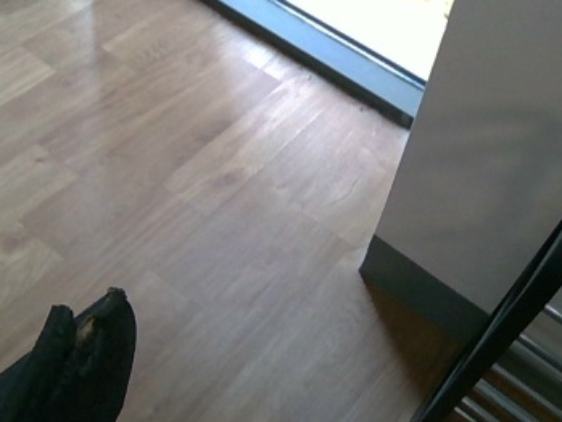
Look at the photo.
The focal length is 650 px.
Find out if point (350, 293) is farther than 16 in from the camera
yes
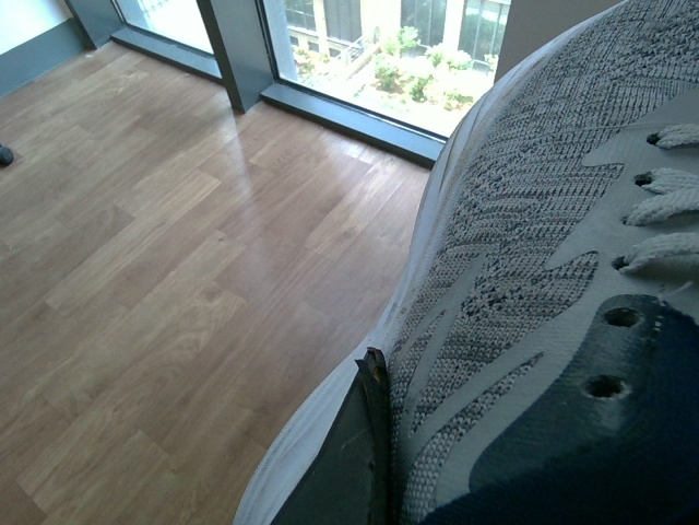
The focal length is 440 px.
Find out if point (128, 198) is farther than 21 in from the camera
yes
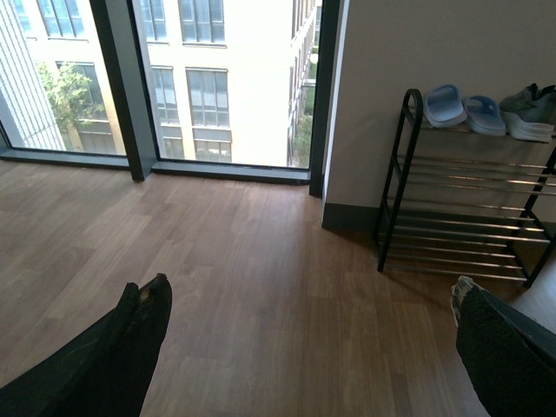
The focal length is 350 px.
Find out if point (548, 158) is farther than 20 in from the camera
yes
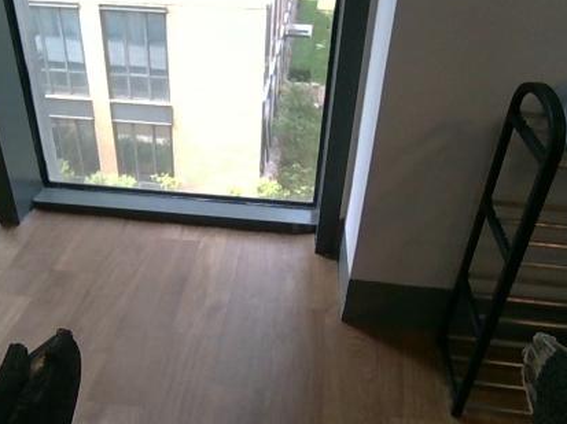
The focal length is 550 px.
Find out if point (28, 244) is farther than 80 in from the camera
no
